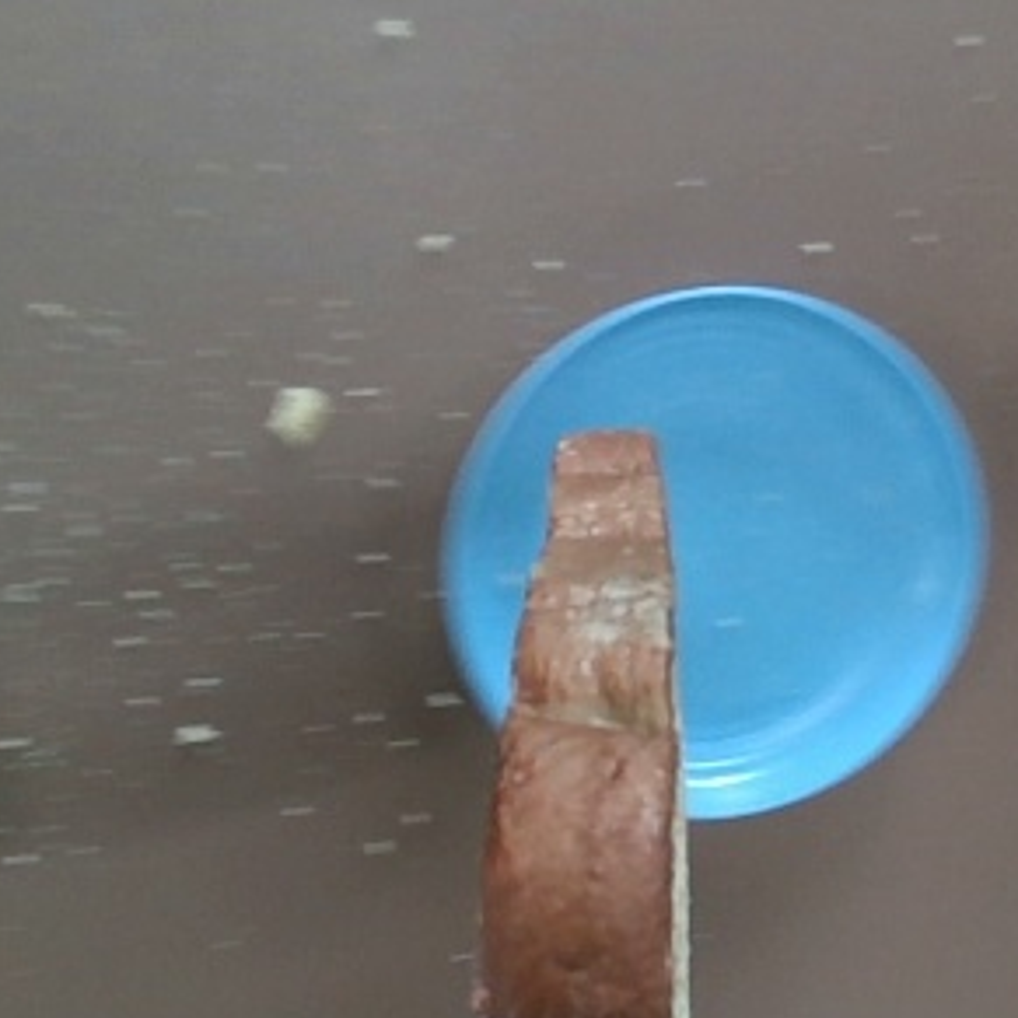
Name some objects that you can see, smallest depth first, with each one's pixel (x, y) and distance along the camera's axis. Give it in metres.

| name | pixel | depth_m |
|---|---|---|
| bread crumb | [299, 418] | 0.468 |
| blue plate | [827, 498] | 0.512 |

